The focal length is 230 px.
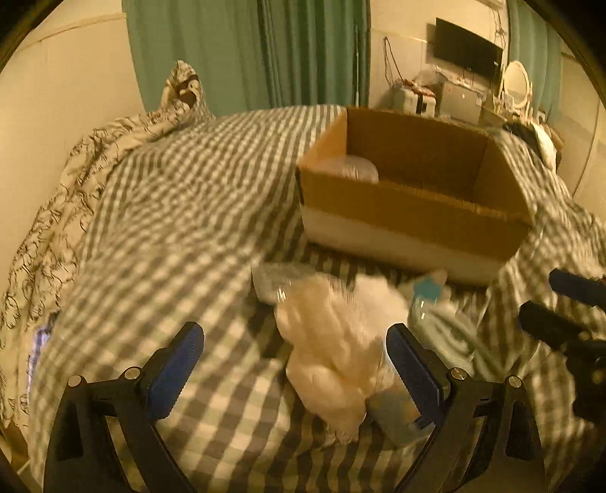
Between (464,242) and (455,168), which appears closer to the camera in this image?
(464,242)

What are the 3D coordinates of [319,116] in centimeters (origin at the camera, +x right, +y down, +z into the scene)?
(6.0, -34.2, 48.1)

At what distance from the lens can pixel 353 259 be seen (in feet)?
0.81

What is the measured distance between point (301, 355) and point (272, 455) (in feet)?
0.21

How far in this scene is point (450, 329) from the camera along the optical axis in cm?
15.3

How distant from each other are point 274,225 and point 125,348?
0.20 meters

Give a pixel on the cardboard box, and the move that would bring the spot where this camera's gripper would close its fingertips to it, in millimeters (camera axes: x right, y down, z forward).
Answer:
(408,212), offset (90, -71, 33)

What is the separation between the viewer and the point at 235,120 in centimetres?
50.0

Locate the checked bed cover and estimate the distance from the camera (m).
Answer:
[171, 212], 0.259 m

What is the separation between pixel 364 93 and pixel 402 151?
2.00 meters

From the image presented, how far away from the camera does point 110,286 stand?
0.454 ft

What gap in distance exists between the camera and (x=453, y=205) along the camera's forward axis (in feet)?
0.46

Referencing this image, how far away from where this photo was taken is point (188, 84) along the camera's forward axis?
391mm

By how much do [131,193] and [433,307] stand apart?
15.95 inches

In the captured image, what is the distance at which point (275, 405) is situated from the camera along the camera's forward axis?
116 mm

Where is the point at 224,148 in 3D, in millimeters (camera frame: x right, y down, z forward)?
(-126, -201, 378)

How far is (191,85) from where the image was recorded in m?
0.39

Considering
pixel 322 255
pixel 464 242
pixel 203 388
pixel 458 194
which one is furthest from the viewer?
pixel 458 194

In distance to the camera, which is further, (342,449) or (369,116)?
(369,116)
